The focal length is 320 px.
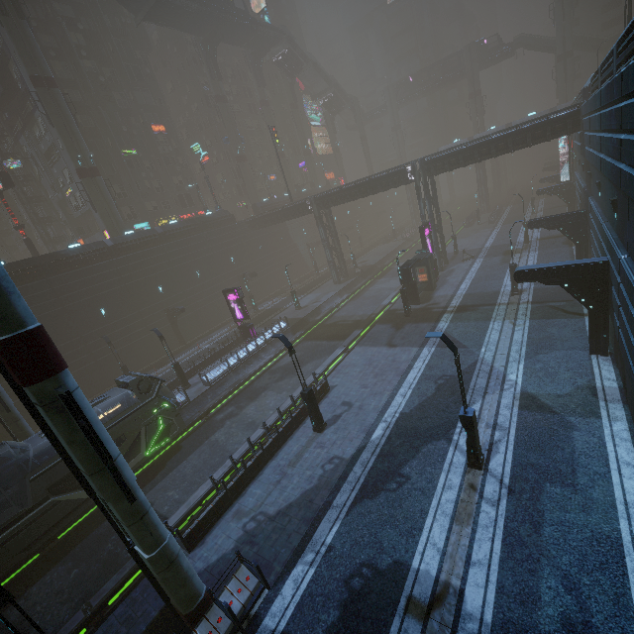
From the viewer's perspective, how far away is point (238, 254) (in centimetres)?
4706

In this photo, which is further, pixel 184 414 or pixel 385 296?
pixel 385 296

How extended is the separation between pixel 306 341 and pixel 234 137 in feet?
133

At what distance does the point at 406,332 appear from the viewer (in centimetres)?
2445

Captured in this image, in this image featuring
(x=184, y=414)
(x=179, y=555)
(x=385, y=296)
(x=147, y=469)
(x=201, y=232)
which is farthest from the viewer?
(x=201, y=232)

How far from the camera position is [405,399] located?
1708 centimetres

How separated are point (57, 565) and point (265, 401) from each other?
13.1 meters

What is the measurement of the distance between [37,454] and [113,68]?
52803 mm

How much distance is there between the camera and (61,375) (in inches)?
278

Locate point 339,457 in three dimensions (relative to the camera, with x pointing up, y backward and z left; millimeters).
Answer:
(-6495, -14688, -1033)

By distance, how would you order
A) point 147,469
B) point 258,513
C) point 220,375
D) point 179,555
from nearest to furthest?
point 179,555 → point 258,513 → point 147,469 → point 220,375

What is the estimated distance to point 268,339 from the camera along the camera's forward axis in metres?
31.5

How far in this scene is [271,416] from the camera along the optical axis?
20.0 metres

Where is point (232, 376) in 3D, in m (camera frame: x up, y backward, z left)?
(-5.16, -27.30, 7.29)

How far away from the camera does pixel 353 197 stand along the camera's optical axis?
37500 millimetres

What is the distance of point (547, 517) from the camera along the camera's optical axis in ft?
32.3

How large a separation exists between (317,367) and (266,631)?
17.5 metres

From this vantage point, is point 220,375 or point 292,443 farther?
point 220,375

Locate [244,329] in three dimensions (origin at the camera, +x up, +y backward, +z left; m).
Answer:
(-1.22, -31.19, 7.16)

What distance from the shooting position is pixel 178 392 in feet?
81.0

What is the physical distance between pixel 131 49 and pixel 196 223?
92.9ft

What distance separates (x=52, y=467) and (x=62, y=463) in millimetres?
431

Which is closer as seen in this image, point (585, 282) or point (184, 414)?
point (585, 282)
